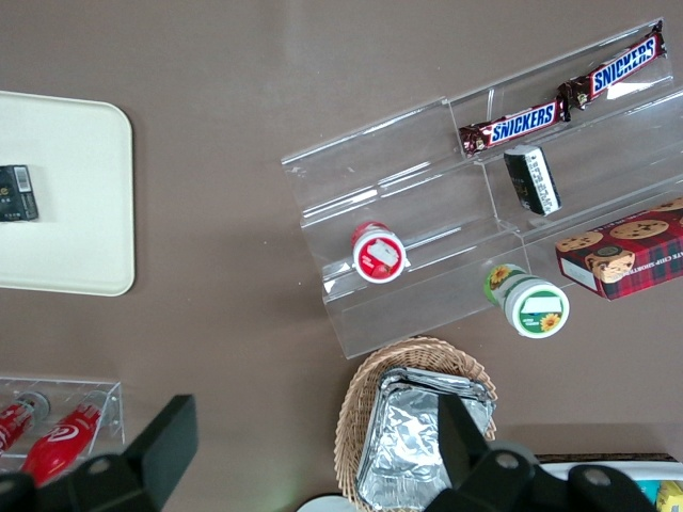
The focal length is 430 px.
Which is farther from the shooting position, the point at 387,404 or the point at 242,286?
the point at 242,286

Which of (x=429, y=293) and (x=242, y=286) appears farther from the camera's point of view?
(x=242, y=286)

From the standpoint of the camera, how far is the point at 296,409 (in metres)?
0.640

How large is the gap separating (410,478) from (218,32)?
2.022ft

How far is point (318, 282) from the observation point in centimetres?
59.2

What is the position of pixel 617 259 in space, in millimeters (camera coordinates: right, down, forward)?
(236, 6, 374)

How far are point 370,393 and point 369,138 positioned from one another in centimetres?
35.7

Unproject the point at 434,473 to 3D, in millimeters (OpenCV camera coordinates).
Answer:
(118, 301, 580)

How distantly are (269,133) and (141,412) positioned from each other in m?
0.464

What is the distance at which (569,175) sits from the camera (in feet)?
1.833

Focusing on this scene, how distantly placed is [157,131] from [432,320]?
0.415 m

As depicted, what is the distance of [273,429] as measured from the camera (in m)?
0.646

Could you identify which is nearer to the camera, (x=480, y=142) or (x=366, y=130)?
(x=480, y=142)

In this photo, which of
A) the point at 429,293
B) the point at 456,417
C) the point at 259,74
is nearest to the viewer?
the point at 456,417

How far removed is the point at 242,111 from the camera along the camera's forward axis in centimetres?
53.4

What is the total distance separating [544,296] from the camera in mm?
361

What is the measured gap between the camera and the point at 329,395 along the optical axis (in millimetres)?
636

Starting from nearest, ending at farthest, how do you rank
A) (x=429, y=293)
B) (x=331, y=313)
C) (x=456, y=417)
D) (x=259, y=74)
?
(x=456, y=417) → (x=429, y=293) → (x=259, y=74) → (x=331, y=313)

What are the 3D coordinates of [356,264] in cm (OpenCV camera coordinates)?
(0.9, 1.1, 41.0)

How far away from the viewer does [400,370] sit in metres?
0.567

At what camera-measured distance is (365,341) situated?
1.604 feet

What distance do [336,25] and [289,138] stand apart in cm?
14.4

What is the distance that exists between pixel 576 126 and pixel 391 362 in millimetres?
394
